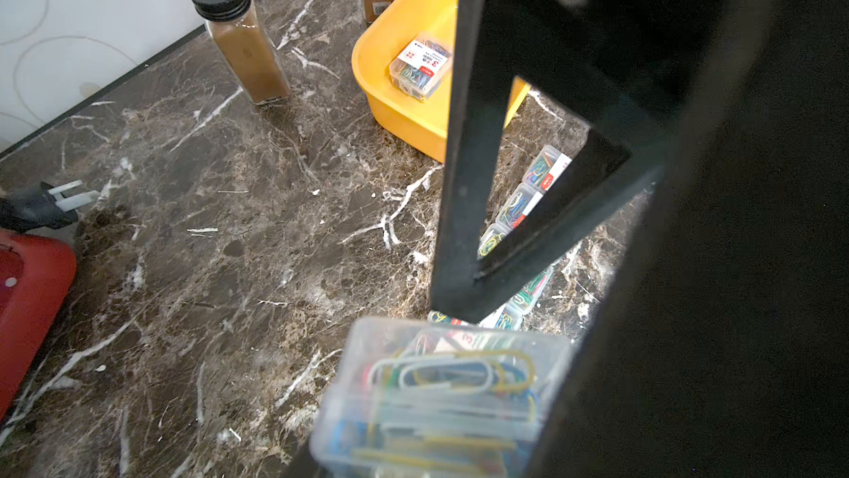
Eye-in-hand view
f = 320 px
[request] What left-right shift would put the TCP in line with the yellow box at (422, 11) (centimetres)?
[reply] Left: 3.0 cm
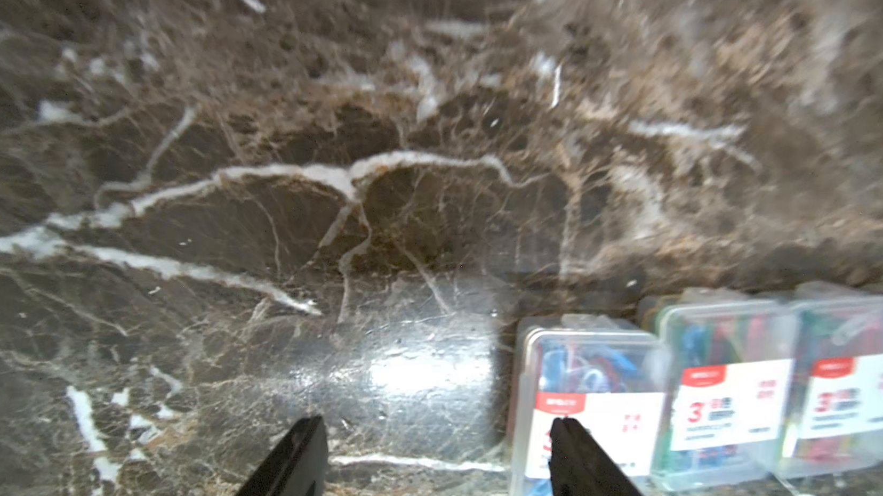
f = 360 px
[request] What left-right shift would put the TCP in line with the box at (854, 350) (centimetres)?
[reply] Right: 16.0 cm
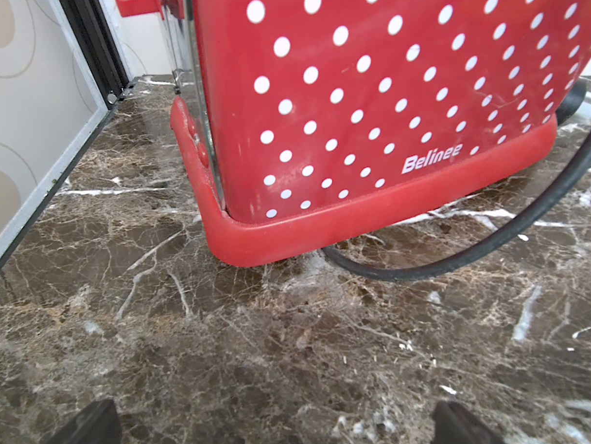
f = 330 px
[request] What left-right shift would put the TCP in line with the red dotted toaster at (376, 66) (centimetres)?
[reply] Right: 4.4 cm
